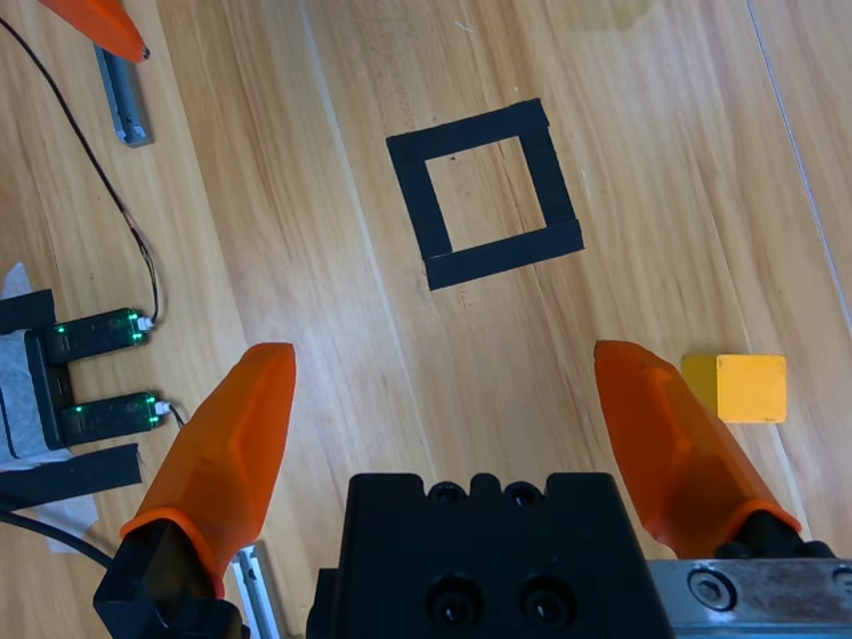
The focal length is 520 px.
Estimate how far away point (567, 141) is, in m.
0.335
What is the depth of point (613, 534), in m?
0.073
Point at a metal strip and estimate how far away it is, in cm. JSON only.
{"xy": [121, 100], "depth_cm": 31.4}
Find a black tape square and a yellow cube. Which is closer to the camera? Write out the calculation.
Black tape square: pixel (506, 257), depth ≈ 33.1 cm
Yellow cube: pixel (752, 386), depth ≈ 29.1 cm
Comparison: 29.1 < 33.1
Closer to the camera: yellow cube
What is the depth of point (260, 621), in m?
0.305
